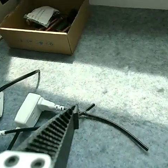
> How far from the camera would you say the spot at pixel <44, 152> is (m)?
roughly 0.082 m
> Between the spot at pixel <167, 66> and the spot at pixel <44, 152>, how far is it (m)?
roughly 0.255 m
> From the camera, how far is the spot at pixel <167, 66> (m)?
roughly 0.268 m
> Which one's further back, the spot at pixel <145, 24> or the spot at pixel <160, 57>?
the spot at pixel <145, 24>
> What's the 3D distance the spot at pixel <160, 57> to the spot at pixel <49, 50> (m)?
roughly 0.210 m
